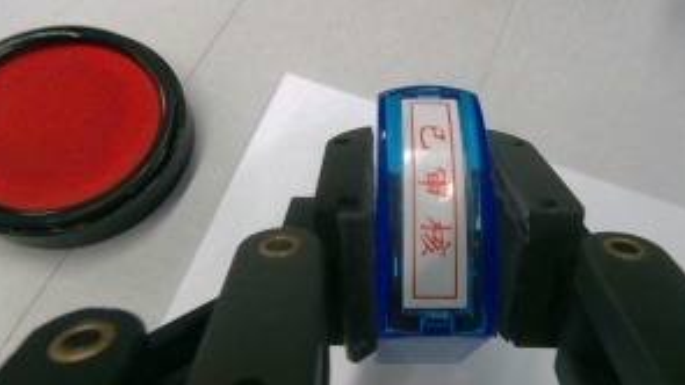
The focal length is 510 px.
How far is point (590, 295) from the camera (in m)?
0.075
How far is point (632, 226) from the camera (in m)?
0.158
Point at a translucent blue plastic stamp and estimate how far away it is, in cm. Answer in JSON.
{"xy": [435, 209], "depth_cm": 9.5}
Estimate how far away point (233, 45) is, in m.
0.172
